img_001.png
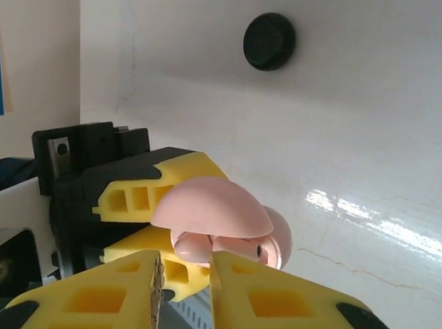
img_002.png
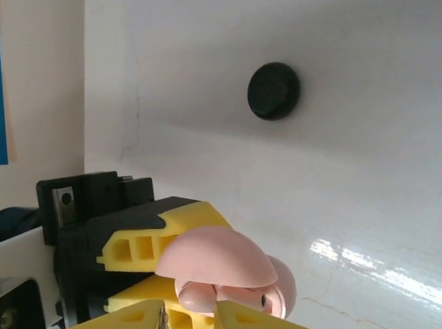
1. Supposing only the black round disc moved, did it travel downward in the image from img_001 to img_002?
yes
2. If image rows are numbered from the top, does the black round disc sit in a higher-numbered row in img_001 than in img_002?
no
